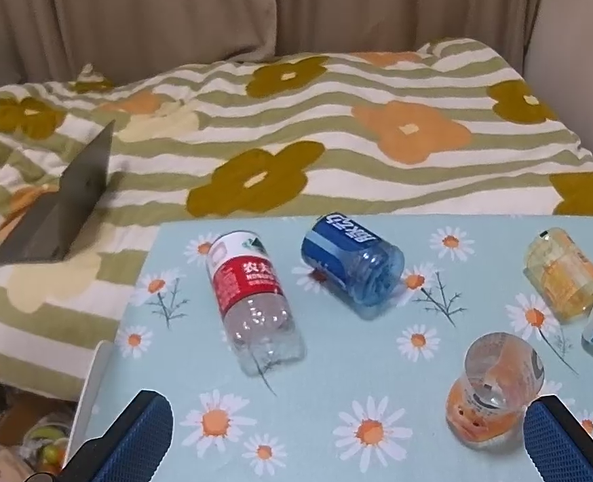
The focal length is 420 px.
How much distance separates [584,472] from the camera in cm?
6.4

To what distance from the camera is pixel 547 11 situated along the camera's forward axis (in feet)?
3.730

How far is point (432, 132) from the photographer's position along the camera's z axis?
0.982 m

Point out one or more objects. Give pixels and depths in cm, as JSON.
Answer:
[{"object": "laptop", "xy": [64, 208], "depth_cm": 75.5}, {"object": "flowered striped quilt", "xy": [284, 133], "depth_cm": 100.2}]

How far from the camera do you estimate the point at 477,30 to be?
1.434 meters

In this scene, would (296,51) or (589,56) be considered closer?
(589,56)

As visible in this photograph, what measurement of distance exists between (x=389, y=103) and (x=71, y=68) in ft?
4.511

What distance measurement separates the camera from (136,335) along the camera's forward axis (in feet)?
1.362

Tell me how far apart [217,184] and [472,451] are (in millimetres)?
763

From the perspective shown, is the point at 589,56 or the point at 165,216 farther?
the point at 589,56

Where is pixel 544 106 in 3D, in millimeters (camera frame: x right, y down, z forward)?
(696, -405, 1009)

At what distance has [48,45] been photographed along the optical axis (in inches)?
54.31

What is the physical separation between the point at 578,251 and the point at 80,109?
1.417 meters

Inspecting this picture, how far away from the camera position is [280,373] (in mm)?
368

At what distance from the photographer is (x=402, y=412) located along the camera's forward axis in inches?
12.87

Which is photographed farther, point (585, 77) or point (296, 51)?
point (296, 51)

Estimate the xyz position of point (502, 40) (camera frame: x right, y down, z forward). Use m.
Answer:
(0.789, -0.827, 1.391)

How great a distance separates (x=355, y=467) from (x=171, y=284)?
11.14 inches
